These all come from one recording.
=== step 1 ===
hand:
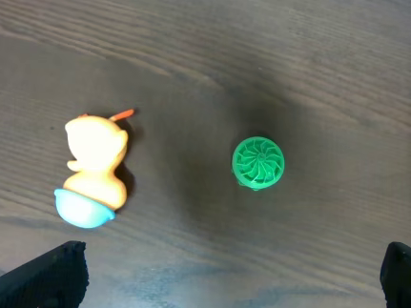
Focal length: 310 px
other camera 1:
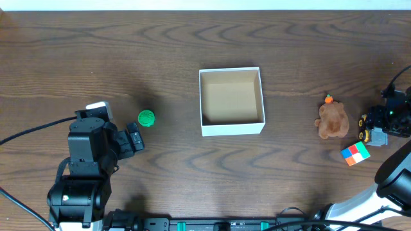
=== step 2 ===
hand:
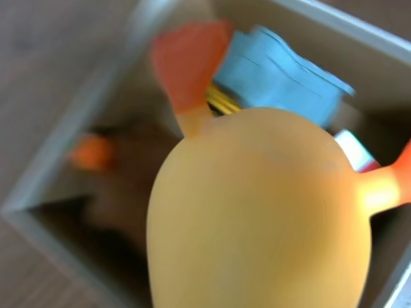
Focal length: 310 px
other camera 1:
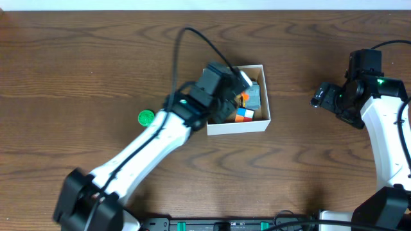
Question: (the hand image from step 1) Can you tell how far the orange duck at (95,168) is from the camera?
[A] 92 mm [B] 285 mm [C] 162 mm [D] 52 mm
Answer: [B]

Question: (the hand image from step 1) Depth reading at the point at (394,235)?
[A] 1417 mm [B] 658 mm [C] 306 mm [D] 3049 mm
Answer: [C]

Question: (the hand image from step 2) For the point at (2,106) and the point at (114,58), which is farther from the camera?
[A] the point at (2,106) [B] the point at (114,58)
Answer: [A]

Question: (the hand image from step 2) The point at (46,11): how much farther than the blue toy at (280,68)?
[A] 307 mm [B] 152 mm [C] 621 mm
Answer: [B]

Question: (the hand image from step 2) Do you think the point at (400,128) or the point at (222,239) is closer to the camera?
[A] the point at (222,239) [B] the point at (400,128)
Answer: [A]

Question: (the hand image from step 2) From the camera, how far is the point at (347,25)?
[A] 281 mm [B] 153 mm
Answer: [B]

